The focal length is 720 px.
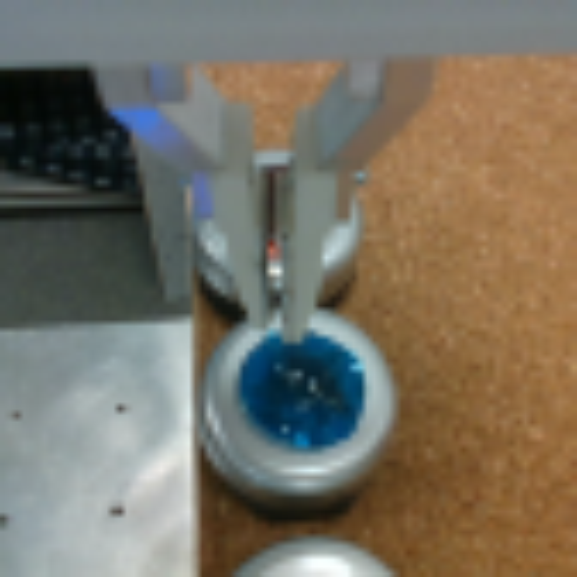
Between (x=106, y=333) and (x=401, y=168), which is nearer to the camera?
(x=401, y=168)

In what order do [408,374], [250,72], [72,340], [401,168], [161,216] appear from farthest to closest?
[161,216], [72,340], [250,72], [401,168], [408,374]

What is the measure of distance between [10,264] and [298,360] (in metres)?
1.729

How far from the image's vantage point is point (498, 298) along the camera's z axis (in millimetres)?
313

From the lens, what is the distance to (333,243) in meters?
0.279

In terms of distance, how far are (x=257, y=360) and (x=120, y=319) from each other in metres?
1.565

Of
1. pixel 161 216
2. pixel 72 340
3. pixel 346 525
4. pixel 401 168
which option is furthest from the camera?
pixel 161 216

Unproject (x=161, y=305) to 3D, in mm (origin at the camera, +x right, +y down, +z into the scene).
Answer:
(-331, 41, 1784)

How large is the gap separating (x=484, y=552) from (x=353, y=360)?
0.085 meters

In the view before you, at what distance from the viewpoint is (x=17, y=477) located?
27.48 inches

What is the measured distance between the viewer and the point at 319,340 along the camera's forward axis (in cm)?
25.2

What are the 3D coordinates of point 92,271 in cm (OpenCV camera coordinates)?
(-50.9, -4.5, 181.9)

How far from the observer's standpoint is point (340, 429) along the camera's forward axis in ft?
0.777

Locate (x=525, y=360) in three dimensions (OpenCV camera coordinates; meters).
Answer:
(0.095, 0.029, 0.298)

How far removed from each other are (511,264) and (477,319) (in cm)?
3.4

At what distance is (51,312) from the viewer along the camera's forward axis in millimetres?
1759

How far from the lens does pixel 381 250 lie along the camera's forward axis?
0.322 meters

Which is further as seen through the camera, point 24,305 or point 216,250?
point 24,305

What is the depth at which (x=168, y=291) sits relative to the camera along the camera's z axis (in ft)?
5.764

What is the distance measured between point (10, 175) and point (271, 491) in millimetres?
1804

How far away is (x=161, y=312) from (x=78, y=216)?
36.5 centimetres

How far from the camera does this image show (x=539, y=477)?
27.4 cm

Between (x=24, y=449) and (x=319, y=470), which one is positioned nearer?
(x=319, y=470)
